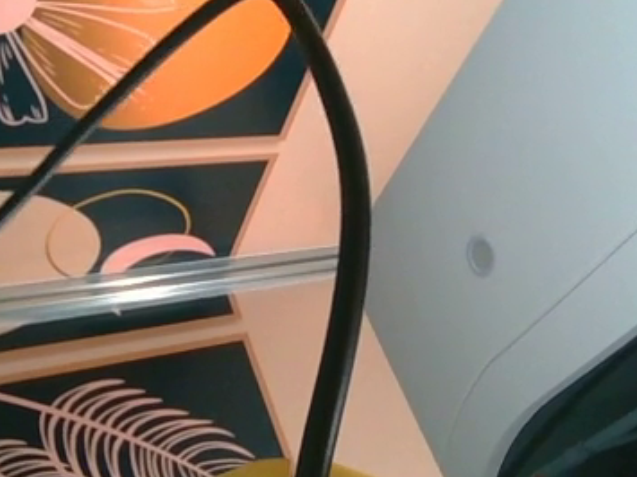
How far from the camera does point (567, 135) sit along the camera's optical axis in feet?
3.501

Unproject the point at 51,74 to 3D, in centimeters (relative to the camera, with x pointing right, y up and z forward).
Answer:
(-25.0, 15.4, 64.7)

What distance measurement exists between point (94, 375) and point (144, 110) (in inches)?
14.43

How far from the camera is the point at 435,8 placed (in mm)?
777

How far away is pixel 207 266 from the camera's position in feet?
3.330

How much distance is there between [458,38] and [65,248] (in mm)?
539

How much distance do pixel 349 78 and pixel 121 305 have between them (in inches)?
17.08

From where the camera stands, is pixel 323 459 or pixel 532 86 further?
pixel 532 86

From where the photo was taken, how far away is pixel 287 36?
2.365 ft

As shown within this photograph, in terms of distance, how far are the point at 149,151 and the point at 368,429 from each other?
1.591 feet

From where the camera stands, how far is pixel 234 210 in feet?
3.088

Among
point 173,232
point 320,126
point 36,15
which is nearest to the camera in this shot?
point 36,15

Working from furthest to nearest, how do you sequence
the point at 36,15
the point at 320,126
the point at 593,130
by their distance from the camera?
the point at 593,130 → the point at 320,126 → the point at 36,15

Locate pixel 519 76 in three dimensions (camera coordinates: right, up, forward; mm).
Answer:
(303, 246, 1096)

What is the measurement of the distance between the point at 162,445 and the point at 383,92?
0.512 metres

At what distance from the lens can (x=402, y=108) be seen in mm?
906

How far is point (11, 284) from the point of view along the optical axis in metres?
0.887

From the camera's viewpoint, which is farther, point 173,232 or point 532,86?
point 532,86

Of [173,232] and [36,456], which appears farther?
[173,232]

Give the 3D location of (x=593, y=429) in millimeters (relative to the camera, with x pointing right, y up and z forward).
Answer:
(841, -588, 2233)

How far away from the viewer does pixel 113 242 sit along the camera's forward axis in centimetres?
89.7

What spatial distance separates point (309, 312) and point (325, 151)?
275 millimetres

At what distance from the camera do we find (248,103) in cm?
78.1
